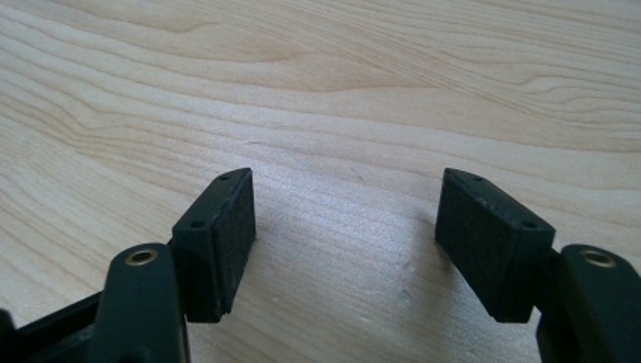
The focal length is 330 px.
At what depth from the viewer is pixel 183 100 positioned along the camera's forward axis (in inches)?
5.36

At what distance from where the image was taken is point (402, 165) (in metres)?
0.122

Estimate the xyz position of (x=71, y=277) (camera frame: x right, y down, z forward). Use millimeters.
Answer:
(-78, 30, 102)

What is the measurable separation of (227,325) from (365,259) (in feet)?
0.152

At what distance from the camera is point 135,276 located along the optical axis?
0.057m

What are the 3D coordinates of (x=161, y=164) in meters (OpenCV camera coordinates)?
(-0.059, -0.006, 0.122)

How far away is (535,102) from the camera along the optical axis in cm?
13.6

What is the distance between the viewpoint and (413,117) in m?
0.133

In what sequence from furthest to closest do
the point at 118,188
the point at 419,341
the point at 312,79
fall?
1. the point at 312,79
2. the point at 118,188
3. the point at 419,341

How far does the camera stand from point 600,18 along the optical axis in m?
0.161

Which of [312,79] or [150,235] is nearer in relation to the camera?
[150,235]

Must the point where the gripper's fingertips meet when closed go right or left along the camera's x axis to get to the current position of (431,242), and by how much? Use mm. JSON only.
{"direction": "right", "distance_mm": 28}

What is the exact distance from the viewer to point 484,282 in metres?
0.074

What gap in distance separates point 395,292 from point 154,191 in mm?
89

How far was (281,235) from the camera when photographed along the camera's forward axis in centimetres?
11.0

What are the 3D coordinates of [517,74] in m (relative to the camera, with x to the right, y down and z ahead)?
(0.087, -0.047, 0.143)

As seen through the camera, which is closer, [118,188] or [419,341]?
[419,341]

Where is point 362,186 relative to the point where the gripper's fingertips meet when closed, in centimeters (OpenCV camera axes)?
(0.6, -0.5, 0.6)

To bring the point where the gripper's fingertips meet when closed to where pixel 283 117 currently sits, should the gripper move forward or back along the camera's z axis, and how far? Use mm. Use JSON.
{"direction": "forward", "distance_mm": 20}

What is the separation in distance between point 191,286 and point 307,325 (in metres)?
0.043

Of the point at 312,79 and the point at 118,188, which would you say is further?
the point at 312,79

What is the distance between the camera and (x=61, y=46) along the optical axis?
0.496 ft

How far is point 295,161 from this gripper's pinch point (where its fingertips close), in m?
0.025

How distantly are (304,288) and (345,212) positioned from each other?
0.094 feet

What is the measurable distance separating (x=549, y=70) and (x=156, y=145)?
6.67 inches

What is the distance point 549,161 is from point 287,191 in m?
0.099

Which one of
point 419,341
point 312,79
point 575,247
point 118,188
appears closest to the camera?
point 575,247
